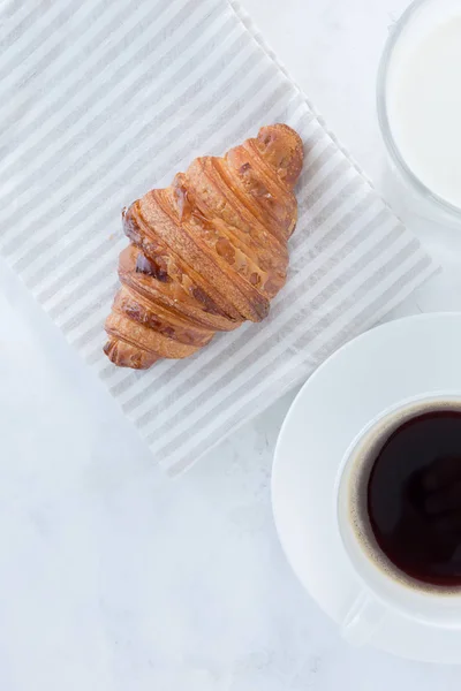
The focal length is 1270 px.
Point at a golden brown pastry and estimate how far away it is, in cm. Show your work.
Pixel: (205, 251)
Endpoints: (120, 364), (293, 131)
Apparent size = √((293 - 120)² + (364 - 131)²) = 290 px
Real size ≈ 12.8 cm
Depth = focal length · real size / apparent size = 1270 · 12.8 / 290 = 56.1 cm
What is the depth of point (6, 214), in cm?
61.2
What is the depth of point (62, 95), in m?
0.604
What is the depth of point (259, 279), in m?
0.566
